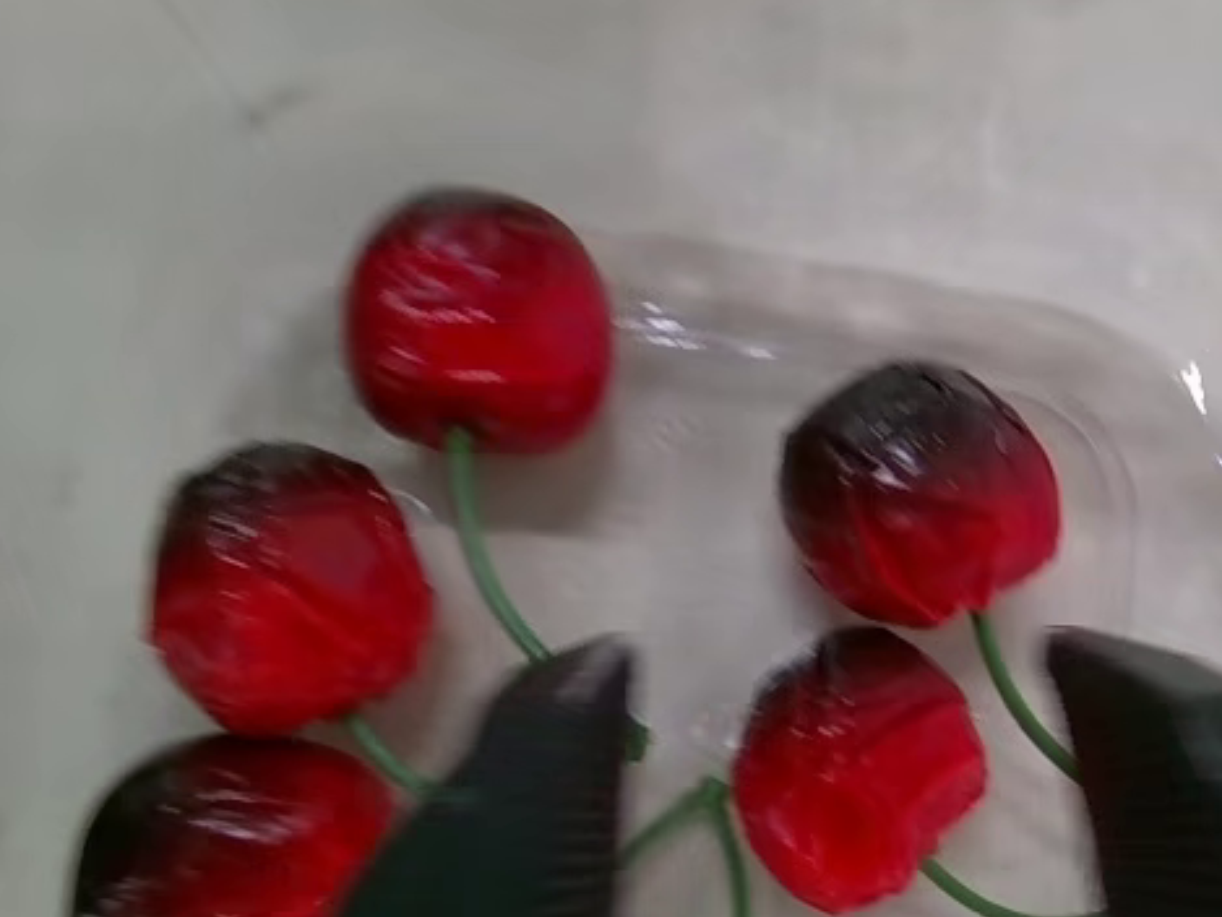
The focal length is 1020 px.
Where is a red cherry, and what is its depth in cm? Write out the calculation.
Position in the image: (290, 616)
Edges: (217, 461), (343, 712)
Span in pixels = √((343 - 217)² + (712 - 461)²) = 281 px
Physical span ≈ 3.0 cm
Distance from the camera = focal length · physical span / span in pixels = 1020 · 3.0 / 281 = 10.9 cm
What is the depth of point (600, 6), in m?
0.13
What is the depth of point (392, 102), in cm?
12.9
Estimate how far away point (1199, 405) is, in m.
0.14
